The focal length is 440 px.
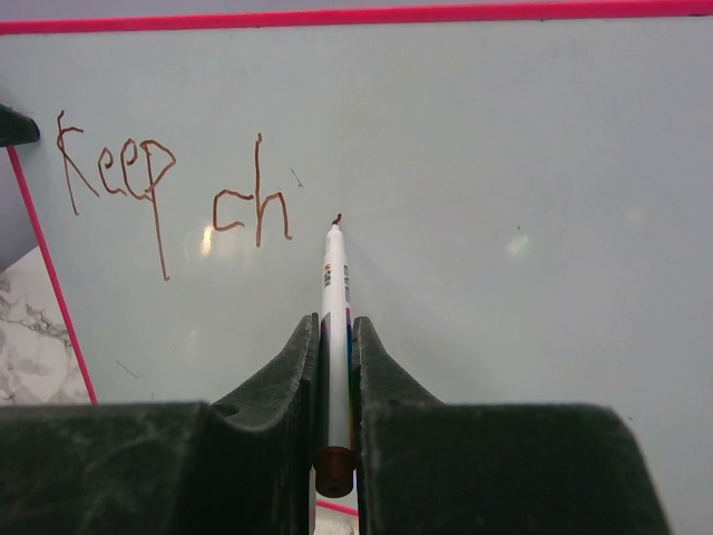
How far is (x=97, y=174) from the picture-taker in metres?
0.24

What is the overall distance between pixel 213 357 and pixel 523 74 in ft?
0.75

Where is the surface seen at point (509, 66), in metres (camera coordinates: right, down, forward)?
(0.058, -0.080, 0.169)

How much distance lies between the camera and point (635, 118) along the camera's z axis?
0.541 ft

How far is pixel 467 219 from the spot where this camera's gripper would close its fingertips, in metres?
0.09

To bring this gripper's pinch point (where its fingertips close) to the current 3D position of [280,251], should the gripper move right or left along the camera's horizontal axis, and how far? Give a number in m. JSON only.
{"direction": "left", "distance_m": 0.036}

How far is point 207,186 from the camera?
226 mm

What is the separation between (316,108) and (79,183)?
15.2cm

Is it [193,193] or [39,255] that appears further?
[39,255]

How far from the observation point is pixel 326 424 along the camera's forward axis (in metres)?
0.10

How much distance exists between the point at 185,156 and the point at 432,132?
12.6 centimetres

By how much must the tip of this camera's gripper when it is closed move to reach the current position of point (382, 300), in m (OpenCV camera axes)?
(0.017, -0.004, 0.077)

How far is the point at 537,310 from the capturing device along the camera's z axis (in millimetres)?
207

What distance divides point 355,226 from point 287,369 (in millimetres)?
124

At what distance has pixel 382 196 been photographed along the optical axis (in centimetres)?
20.4

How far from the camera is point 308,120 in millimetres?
199

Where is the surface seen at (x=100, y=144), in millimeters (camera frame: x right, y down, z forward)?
(-140, -68, 233)

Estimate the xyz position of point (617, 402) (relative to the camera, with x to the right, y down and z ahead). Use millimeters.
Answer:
(129, 66, 216)

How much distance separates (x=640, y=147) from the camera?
0.17 metres

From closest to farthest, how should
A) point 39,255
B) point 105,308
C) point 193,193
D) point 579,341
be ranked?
point 579,341, point 193,193, point 105,308, point 39,255

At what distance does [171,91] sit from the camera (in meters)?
0.21

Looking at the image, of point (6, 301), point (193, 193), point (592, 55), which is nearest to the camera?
point (592, 55)

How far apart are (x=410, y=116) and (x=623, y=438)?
0.17m

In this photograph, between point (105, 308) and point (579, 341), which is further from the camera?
point (105, 308)

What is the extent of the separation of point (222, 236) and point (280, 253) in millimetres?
34

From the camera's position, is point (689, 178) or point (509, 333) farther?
point (509, 333)

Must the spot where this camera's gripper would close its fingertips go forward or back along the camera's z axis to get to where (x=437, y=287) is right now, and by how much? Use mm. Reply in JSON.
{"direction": "forward", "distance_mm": 67}
